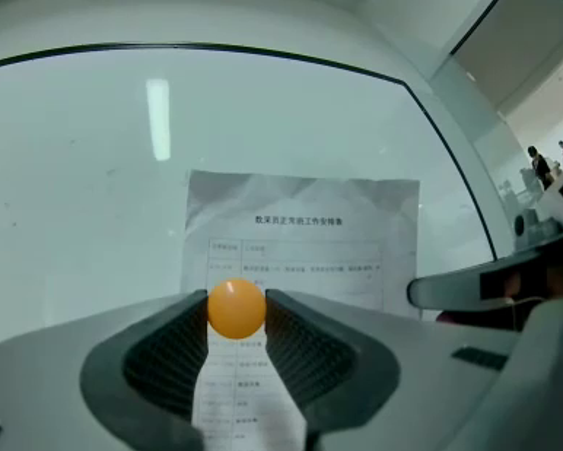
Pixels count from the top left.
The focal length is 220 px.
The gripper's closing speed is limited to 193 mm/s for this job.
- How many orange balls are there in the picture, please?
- One orange ball.
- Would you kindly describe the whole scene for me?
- A gripper with two dark, ridged fingers holds a round orange object in front of a glossy white surface. A printed sheet of paper is on that surface, and a light is reflected in it. Some grey equipment and a person in dark clothing can be seen toward the right edge.
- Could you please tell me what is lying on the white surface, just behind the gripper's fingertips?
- It is a sheet of white paper printed with a title and a table.
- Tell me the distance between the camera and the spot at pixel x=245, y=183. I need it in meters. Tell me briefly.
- Maybe 0.209 meters.
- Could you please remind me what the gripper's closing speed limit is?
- 193 mm/s.
